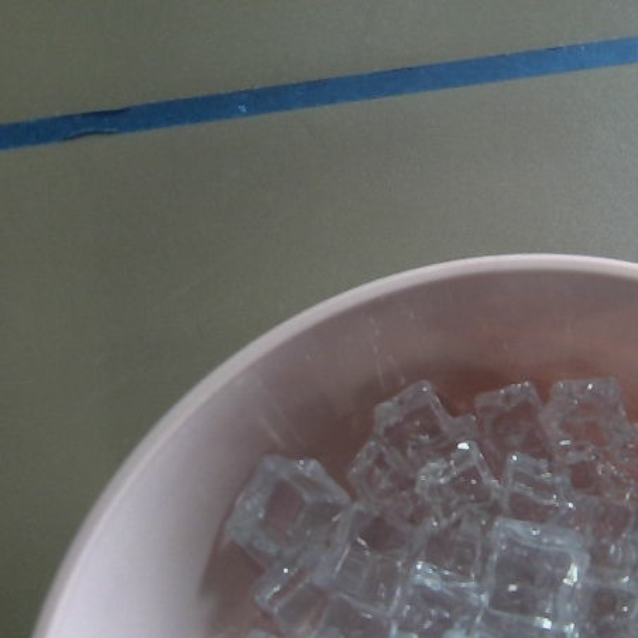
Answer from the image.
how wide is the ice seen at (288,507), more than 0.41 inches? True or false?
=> True
